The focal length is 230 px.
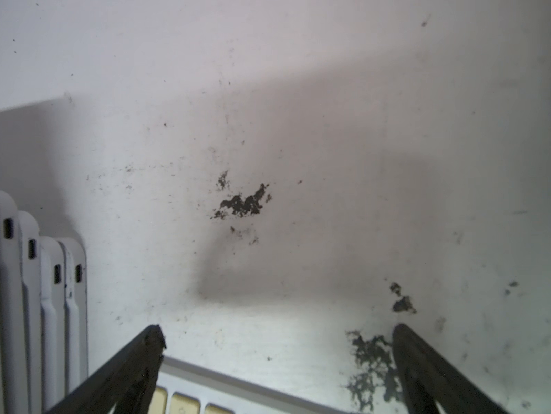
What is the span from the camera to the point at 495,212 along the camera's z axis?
0.089 meters

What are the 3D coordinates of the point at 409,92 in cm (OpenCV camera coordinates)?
(5.6, -4.5, 9.7)

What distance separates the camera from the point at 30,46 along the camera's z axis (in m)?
0.133

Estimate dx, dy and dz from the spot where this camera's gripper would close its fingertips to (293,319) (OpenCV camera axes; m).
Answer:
(0.007, -0.003, 0.009)

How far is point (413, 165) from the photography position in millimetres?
95

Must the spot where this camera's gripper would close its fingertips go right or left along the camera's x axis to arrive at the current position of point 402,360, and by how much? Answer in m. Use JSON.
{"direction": "right", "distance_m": 0.047}

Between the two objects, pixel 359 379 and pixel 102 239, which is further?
pixel 102 239

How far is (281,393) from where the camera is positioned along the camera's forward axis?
105 mm

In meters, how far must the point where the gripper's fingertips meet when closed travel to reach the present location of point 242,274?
0.029

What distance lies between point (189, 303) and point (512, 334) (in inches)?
5.31

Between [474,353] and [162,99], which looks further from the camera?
[162,99]

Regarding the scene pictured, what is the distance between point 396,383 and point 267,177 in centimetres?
9.7

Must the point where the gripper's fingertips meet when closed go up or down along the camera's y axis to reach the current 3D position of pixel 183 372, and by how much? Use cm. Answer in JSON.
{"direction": "down", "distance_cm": 2.5}

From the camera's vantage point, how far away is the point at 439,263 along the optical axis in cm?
9.4

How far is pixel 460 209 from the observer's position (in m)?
0.091

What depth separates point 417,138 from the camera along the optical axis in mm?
95

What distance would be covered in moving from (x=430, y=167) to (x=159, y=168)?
12.4 cm

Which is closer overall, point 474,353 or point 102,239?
point 474,353

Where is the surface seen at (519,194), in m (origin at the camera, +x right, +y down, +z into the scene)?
(0.093, -0.005, 0.088)

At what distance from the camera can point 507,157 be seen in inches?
3.50

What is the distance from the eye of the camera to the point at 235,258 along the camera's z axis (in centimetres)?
11.0

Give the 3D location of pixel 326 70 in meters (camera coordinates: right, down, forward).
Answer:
(0.023, -0.057, 0.103)

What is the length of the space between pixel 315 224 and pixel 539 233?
0.274 feet

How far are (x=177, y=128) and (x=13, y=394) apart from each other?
0.416 feet

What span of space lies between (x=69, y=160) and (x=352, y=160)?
0.488 feet
